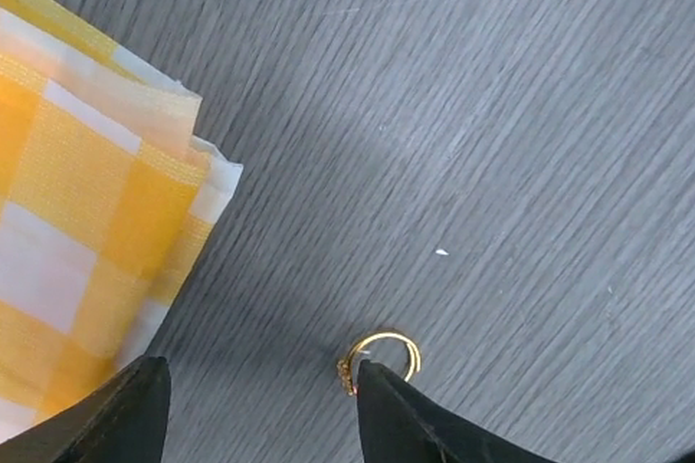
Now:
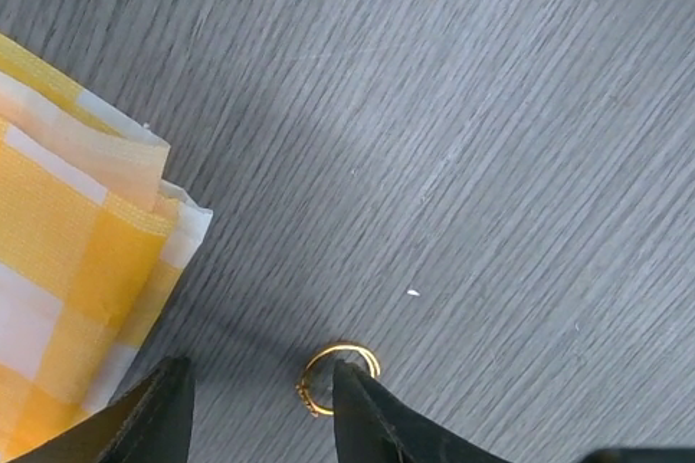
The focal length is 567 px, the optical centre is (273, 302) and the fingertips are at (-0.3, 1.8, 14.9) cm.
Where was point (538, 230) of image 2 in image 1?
[569, 188]
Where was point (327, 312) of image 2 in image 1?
[355, 272]
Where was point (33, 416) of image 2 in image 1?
[67, 371]
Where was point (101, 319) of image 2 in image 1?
[134, 271]
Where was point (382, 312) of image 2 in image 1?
[410, 272]
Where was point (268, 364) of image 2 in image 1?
[297, 324]
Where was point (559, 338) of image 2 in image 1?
[591, 300]
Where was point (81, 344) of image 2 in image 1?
[115, 297]
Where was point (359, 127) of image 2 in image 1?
[386, 83]
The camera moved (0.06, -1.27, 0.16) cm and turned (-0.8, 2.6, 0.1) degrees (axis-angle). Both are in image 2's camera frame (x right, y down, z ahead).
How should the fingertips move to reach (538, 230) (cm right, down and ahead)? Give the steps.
Same point in image 1: (569, 188)
Lens distortion: small
Without the rotation = (569, 188) rotated by (0.8, -2.6, -0.1) degrees = (538, 182)
Disparity in y = 182 - 230 = -48 px
Pixels from centre = 182 - 302 = -120 px
Depth = (focal length * move down - pixels from centre * move ahead) / disparity = (567 * (-1.27) - (-120) * 0.16) / (-48) = (-720.09 - (-19.2)) / (-48) = -700.89 / (-48) = 14.6 cm
Right of the camera = (x - centre x) * depth / focal length = (538 - 273) * 14.6 / 567 = 6.8 cm
Down from the camera = (y - centre y) * depth / focal length = (230 - 302) * 14.6 / 567 = -1.9 cm
From the fingertips = (right, down, depth) - fingertips = (6.8, -1.9, 14.6) - (-0.3, 1.8, 14.9) = (7.1, -3.7, -0.3) cm
Between the fingers? no
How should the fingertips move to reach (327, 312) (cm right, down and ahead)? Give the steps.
Same point in image 1: (355, 272)
Lens distortion: small
Without the rotation = (355, 272) rotated by (0.8, -2.6, -0.1) degrees = (329, 264)
Disparity in y = 264 - 312 = -48 px
Pixels from centre = 264 - 302 = -38 px
Depth = (focal length * move down - pixels from centre * move ahead) / disparity = (567 * (-1.27) - (-38) * 0.16) / (-48) = (-720.09 - (-6.08)) / (-48) = -714.01 / (-48) = 14.9 cm
Right of the camera = (x - centre x) * depth / focal length = (327 - 273) * 14.9 / 567 = 1.4 cm
Down from the camera = (y - centre y) * depth / focal length = (312 - 302) * 14.9 / 567 = 0.3 cm
From the fingertips = (right, down, depth) - fingertips = (1.4, 0.3, 14.9) - (-0.3, 1.8, 14.9) = (1.7, -1.5, 0.0) cm
Between the fingers? maybe
